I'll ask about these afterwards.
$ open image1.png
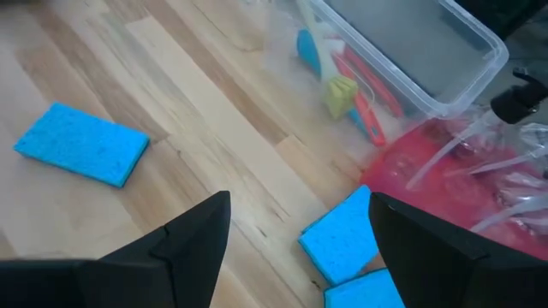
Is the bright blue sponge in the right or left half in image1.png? left
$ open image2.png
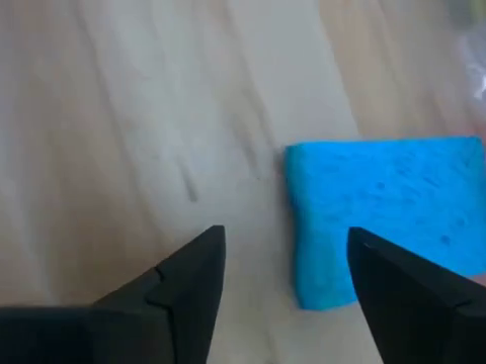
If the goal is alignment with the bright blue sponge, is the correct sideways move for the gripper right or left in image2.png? right
